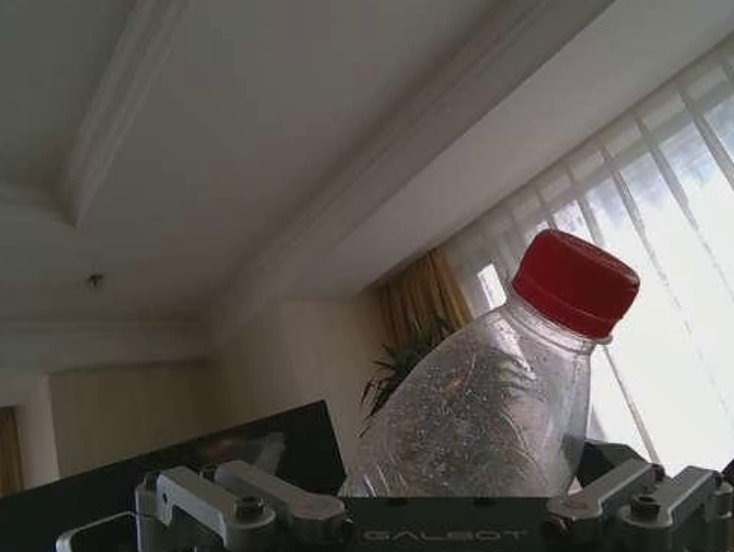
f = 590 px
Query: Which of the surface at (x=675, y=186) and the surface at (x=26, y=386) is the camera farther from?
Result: The surface at (x=26, y=386)
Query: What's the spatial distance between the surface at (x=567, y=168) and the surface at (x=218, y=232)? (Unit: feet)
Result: 5.5 ft
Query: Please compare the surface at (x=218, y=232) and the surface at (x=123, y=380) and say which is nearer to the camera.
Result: The surface at (x=218, y=232)
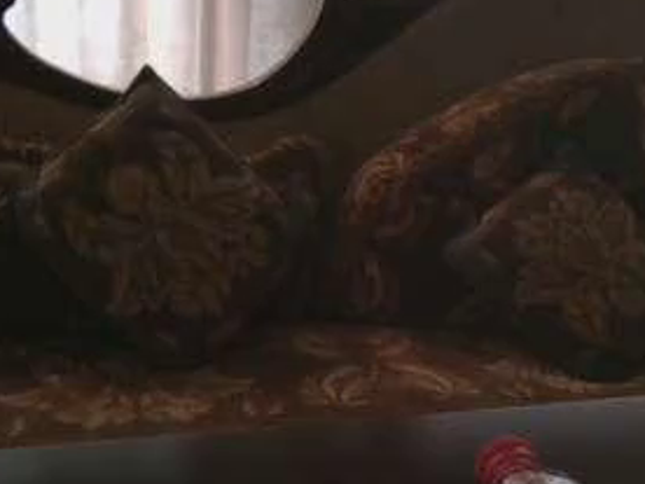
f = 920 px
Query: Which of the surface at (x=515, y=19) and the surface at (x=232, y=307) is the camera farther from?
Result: The surface at (x=515, y=19)
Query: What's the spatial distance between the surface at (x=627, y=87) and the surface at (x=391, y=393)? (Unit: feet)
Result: 2.4 ft
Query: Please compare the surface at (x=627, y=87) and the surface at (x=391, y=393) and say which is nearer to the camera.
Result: The surface at (x=391, y=393)
